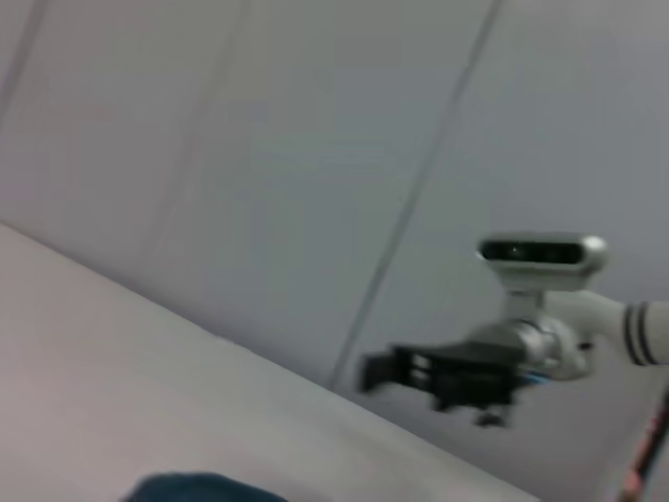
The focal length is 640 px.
Q1. Which is further into the scene, pixel column 35, row 138 or pixel column 527, row 17?
A: pixel column 35, row 138
B: pixel column 527, row 17
A1. A

Q2. Which is further into the scene, pixel column 463, row 248 or pixel column 48, row 70?
A: pixel column 48, row 70
B: pixel column 463, row 248
A2. A

Q3. How far away does pixel column 248, row 241 sit from the point where this was shot?
A: 529mm
B: 995mm
A3. B

Q4. Please report the distance between the lens and pixel column 154, row 172.
A: 1048mm
B: 1605mm
C: 685mm
D: 447mm
A4. A

Q5. How far away from the viewer does pixel column 104, row 295 sit?
A: 1749mm
B: 3201mm
C: 522mm
D: 956mm
A5. D

